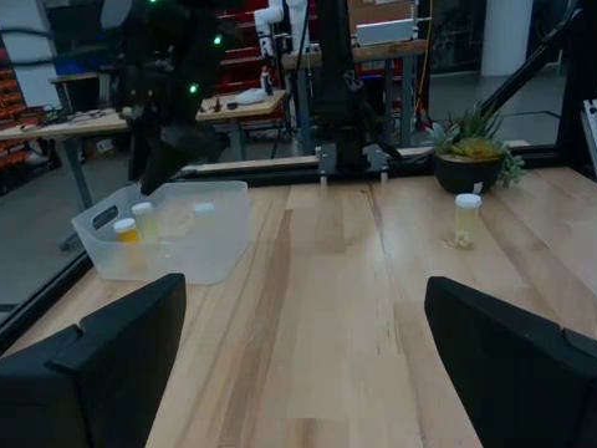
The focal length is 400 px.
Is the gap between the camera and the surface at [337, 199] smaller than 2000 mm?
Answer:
Yes.
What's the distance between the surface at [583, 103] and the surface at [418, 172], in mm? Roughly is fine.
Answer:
266 mm.
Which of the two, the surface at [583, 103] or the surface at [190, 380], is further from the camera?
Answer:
The surface at [583, 103].
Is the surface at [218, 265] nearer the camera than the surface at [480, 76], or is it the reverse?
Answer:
The surface at [218, 265].
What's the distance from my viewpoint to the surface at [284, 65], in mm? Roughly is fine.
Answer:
2302 mm.
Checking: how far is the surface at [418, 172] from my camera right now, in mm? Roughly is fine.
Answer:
729 mm.
